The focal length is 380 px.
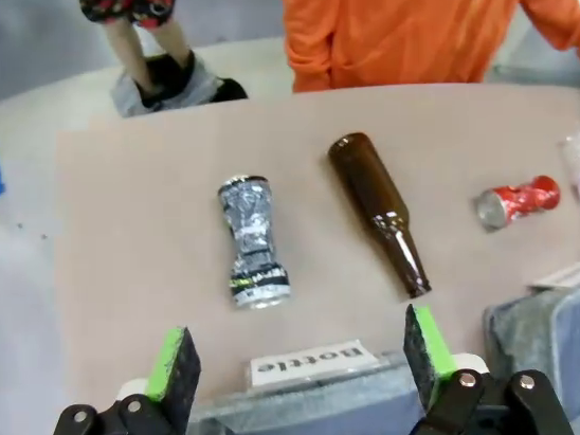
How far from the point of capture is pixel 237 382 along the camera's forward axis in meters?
0.364

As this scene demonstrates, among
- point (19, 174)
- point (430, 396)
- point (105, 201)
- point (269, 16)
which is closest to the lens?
point (430, 396)

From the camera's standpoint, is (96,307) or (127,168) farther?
(127,168)

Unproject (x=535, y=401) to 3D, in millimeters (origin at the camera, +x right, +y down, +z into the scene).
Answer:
(62, 46, 74)

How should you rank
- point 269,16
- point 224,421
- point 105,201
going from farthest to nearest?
point 269,16
point 105,201
point 224,421

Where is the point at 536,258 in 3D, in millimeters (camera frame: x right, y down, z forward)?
(336, 55, 447)

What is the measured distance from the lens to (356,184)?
0.412 metres

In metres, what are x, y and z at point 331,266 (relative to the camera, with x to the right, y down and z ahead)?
(0.046, 0.054, 0.419)

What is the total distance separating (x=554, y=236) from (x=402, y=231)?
0.892ft

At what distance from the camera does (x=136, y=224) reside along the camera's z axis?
416 mm

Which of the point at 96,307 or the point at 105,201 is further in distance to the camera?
the point at 105,201

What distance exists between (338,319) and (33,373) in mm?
1092

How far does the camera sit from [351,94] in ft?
1.685

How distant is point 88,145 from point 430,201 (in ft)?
1.466

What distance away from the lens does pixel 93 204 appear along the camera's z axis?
0.421 meters

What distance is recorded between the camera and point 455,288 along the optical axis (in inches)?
16.62

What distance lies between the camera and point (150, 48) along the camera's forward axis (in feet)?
4.096

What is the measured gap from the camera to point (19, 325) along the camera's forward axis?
1.002m

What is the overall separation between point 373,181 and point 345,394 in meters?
0.226

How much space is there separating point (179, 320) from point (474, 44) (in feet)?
1.975

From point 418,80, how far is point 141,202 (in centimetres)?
48.4

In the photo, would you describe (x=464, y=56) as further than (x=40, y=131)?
No

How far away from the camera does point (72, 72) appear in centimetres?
139.1
